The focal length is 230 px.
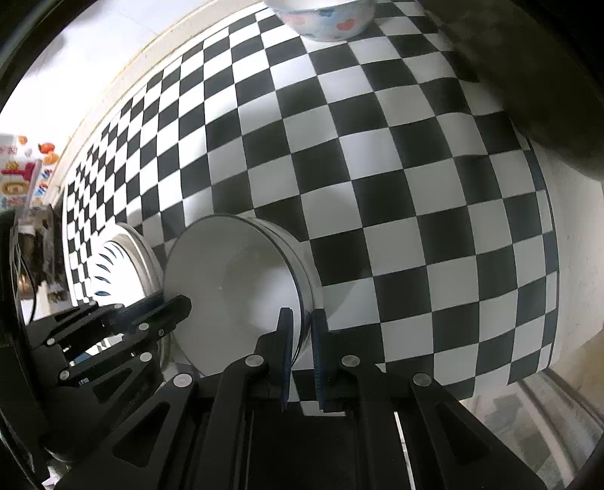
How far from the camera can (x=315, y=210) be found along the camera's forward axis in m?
0.193

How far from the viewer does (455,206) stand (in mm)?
156

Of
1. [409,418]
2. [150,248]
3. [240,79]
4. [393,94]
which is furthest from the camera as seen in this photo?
[150,248]

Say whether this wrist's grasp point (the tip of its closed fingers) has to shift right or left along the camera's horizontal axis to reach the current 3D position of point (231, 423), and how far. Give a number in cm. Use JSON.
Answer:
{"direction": "left", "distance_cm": 2.0}

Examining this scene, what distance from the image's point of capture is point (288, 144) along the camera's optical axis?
19.3cm

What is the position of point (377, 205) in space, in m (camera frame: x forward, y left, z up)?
(0.177, -0.061, 0.040)

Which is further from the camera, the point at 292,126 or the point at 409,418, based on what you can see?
the point at 292,126

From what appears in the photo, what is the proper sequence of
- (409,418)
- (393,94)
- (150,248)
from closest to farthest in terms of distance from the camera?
1. (409,418)
2. (393,94)
3. (150,248)

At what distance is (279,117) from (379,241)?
14.8cm

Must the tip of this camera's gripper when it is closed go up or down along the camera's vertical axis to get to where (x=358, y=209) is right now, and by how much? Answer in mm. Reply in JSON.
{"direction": "up", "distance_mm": 74}

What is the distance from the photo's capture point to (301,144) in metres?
0.190

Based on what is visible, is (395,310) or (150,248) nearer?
(395,310)

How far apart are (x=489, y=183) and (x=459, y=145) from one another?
0.041m

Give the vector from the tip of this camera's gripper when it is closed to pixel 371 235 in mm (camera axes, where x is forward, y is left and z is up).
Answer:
(52, -55, 53)

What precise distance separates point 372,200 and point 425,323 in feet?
0.377

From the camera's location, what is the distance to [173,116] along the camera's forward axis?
0.768 feet

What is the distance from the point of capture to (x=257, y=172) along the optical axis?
20.5 centimetres

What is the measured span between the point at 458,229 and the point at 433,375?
0.137 m

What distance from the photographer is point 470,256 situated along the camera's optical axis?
0.511 feet

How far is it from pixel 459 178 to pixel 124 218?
0.430m

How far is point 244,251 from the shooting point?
0.622 ft

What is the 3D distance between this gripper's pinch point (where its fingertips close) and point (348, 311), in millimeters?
75

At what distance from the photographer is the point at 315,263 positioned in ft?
0.649

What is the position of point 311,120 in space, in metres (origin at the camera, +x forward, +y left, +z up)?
(0.184, -0.008, 0.123)

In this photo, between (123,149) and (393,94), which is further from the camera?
(123,149)

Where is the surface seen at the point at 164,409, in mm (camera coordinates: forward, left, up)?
(49, 42, -47)

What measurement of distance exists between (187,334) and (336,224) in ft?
0.521
